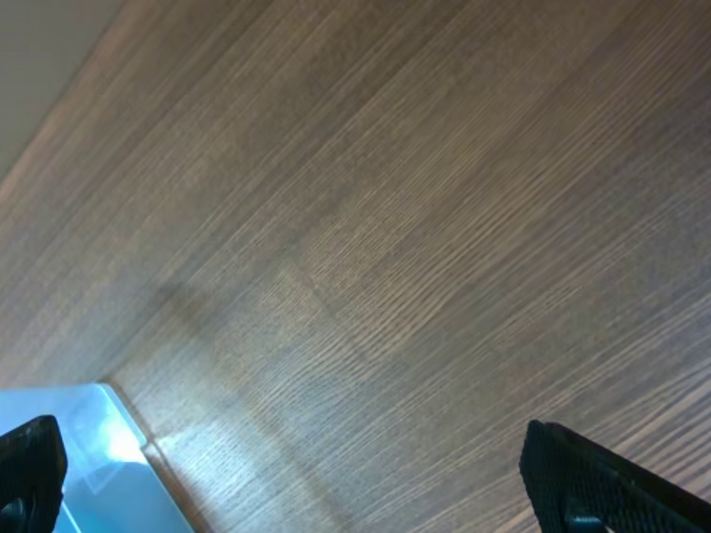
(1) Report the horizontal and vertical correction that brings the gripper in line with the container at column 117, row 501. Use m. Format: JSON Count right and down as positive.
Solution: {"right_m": -0.135, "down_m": 0.224}
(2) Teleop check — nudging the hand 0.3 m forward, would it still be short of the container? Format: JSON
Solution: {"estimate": false}
